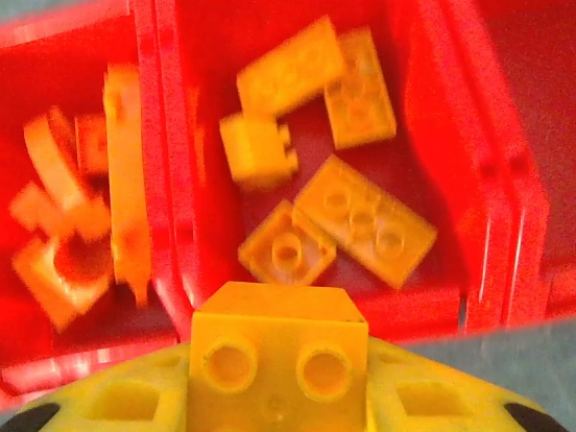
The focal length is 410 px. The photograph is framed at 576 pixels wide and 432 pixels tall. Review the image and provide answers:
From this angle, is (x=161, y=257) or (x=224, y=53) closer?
(x=161, y=257)

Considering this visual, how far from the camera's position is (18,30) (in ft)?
0.627

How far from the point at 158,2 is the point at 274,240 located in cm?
12.1

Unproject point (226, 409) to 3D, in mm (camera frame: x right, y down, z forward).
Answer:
(-11, 35, 74)

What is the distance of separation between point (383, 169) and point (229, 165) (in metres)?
0.085

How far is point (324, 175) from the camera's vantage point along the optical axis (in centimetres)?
20.7

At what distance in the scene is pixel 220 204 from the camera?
191mm

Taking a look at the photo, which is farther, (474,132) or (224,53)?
(224,53)

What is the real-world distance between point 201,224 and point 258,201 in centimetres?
7.4

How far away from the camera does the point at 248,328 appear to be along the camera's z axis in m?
0.074

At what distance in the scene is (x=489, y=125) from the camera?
0.147 meters

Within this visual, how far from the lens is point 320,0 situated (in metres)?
0.201

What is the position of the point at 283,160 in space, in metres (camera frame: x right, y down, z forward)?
(-0.003, -0.030, 0.216)

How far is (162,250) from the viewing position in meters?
0.153

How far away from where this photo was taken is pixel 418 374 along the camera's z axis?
0.074m

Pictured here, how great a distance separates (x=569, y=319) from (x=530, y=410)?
170 millimetres

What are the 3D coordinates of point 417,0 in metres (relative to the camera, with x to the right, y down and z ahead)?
(0.053, -0.088, 0.164)

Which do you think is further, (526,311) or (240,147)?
(240,147)

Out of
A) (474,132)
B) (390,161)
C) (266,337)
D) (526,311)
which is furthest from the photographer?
(390,161)

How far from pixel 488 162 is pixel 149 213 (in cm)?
12.6

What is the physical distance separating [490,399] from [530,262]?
0.103 meters

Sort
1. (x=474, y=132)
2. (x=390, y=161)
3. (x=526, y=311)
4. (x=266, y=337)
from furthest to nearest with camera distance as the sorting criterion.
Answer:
(x=390, y=161), (x=526, y=311), (x=474, y=132), (x=266, y=337)

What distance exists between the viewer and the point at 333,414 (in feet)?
0.242
